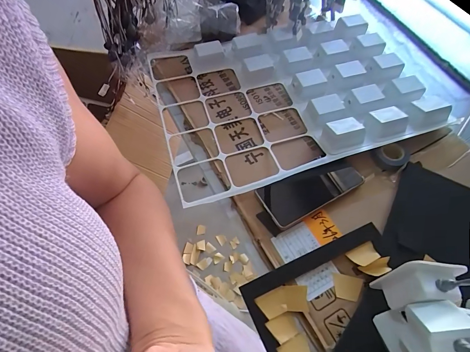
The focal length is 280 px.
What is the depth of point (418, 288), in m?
0.27
